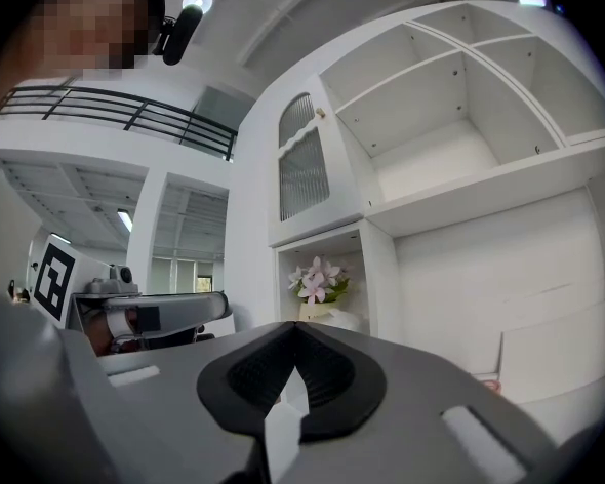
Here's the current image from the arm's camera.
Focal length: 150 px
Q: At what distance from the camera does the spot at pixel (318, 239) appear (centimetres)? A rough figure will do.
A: 35
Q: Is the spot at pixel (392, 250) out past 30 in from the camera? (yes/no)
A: no
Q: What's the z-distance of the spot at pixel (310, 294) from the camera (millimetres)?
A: 347
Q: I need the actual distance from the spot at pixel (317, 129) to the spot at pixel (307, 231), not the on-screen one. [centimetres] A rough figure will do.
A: 29
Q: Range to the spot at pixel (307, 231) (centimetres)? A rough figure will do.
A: 36
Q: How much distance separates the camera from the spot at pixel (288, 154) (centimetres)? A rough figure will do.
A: 47
